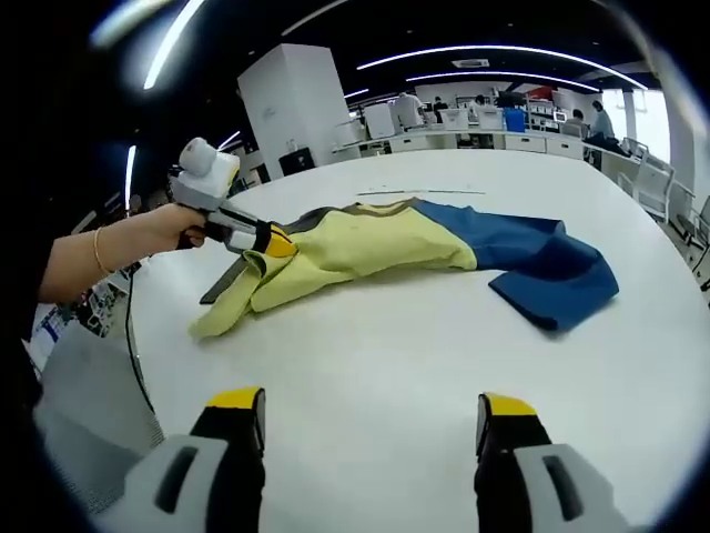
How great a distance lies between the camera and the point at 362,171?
766mm

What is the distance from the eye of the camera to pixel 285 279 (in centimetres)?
25.7

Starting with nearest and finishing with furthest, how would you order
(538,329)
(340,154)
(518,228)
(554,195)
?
(538,329) < (518,228) < (554,195) < (340,154)

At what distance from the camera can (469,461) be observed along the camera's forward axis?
0.316 feet

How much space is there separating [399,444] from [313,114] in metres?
3.13

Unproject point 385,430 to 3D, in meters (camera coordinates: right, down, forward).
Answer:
(0.012, 0.091, 0.127)

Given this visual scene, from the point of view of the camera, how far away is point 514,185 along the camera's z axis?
0.39m

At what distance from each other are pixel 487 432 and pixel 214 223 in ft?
0.97

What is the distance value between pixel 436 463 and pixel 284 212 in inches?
24.62

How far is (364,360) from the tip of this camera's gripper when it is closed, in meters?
0.05

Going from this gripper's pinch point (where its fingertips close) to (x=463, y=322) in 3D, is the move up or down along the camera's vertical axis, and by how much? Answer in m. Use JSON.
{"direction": "up", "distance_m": 0.025}

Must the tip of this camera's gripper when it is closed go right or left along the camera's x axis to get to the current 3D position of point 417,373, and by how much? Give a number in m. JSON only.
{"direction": "right", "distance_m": 0.025}

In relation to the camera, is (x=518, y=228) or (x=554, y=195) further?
(x=554, y=195)

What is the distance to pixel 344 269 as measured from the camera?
0.26 meters

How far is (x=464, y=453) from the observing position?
0.332 ft

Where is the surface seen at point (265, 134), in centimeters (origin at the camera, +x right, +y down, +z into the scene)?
(-137.9, -206.5, 251.2)

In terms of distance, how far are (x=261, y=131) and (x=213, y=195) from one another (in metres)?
3.35

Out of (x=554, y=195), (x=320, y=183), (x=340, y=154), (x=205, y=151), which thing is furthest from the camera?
(x=340, y=154)

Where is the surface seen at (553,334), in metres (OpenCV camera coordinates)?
(0.149, 0.039, 0.140)

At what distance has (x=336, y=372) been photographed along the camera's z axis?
0.17 meters

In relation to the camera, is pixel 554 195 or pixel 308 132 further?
pixel 308 132

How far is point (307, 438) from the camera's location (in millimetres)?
132

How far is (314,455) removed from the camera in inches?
4.74

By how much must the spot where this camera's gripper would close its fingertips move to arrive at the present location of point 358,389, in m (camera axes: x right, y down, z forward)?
(-0.016, 0.019, 0.028)

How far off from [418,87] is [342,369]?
696.8 centimetres

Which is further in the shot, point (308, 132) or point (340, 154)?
point (340, 154)

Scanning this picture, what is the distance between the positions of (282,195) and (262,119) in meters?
2.71
